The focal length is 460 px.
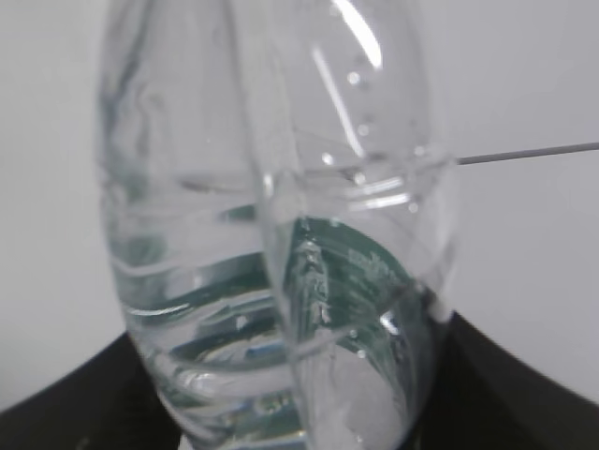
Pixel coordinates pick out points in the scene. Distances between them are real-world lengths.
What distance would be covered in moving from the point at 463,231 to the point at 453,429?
283 mm

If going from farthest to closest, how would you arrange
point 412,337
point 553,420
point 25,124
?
point 25,124
point 412,337
point 553,420

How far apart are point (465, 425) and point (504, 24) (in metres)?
0.34

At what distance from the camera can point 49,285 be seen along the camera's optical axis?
30.9 centimetres

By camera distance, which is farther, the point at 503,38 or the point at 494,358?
the point at 503,38

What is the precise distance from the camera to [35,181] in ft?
1.02

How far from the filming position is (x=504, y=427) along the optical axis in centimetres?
6.2

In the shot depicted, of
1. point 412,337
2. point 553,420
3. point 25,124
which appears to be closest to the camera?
point 553,420

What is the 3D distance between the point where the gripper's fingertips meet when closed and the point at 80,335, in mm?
277

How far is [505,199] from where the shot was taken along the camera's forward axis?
344 millimetres

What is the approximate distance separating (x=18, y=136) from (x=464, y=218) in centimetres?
31.4

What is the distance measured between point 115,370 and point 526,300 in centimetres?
33.4

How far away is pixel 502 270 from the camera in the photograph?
344 millimetres

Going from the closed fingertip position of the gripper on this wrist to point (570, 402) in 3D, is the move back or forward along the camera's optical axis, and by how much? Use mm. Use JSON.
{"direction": "back", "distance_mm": 53}

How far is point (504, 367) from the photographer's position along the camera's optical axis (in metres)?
0.08

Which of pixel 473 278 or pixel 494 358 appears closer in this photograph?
pixel 494 358

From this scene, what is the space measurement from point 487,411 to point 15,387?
0.28 meters

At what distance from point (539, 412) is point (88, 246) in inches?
14.38

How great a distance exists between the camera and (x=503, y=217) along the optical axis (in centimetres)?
34.4

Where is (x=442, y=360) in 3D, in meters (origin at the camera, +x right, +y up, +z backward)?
(0.026, -0.028, -0.085)

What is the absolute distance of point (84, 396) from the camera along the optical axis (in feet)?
0.23

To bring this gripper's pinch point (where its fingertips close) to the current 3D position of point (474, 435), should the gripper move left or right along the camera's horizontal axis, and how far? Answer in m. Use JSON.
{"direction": "right", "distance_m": 0.028}

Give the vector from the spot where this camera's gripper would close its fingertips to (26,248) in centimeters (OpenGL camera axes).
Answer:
(-17.2, 0.0, -17.0)

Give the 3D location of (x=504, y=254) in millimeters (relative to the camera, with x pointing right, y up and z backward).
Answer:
(151, -35, -344)

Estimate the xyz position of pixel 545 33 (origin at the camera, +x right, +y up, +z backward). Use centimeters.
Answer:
(17.9, 12.8, -33.9)

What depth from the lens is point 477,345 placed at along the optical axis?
0.09m

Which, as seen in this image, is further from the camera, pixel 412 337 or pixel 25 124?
pixel 25 124
